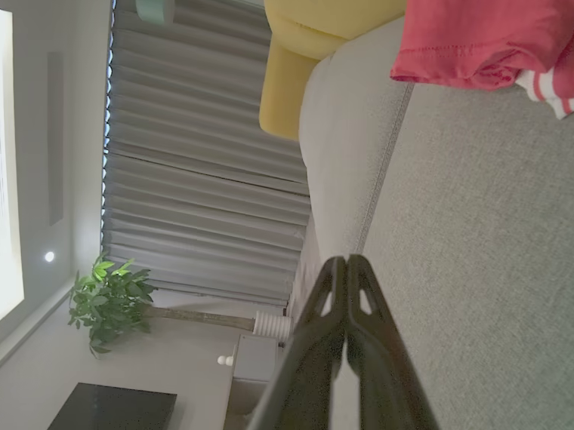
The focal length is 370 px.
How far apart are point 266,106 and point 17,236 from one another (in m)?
2.22

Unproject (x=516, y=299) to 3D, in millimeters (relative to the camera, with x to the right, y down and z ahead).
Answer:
(103, 38, 152)

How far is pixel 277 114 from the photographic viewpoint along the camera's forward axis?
288.4cm

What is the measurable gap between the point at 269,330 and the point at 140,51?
2776 mm

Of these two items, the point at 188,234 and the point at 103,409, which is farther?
the point at 188,234

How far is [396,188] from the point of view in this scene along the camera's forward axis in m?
0.34

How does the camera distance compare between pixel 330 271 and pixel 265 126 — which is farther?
pixel 265 126

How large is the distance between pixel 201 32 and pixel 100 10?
833 mm

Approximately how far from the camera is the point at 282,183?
3.94m

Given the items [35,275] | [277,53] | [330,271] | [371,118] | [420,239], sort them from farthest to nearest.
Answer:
[35,275]
[277,53]
[371,118]
[420,239]
[330,271]

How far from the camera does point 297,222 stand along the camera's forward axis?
13.389 feet

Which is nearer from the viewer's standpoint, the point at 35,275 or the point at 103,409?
the point at 103,409

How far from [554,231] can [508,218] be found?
2.9 centimetres

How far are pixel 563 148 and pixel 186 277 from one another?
14.520ft

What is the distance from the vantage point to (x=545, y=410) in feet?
0.41

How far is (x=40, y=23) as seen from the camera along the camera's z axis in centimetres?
307.3

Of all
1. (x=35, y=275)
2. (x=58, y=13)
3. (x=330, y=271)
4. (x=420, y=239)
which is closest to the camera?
(x=330, y=271)

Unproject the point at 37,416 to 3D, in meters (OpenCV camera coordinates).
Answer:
(-1.726, 1.399, 2.698)

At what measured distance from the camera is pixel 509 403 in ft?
0.47

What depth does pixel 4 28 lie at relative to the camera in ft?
8.92

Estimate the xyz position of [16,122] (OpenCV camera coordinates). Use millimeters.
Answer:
(-1985, -680, 3051)

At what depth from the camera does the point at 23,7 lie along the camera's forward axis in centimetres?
285.0

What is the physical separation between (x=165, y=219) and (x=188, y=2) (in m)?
2.04
